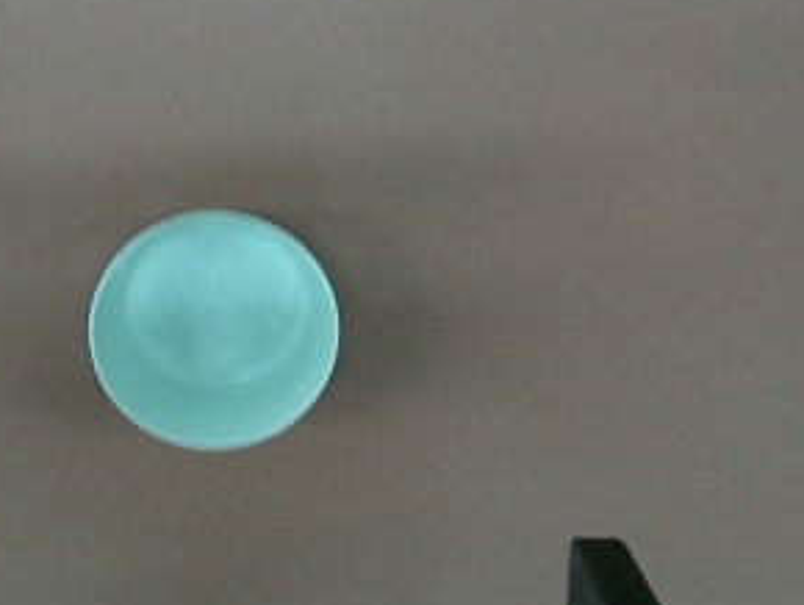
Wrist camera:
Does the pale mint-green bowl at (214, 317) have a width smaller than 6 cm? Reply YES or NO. NO.
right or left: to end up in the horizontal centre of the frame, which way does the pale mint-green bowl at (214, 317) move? Right.
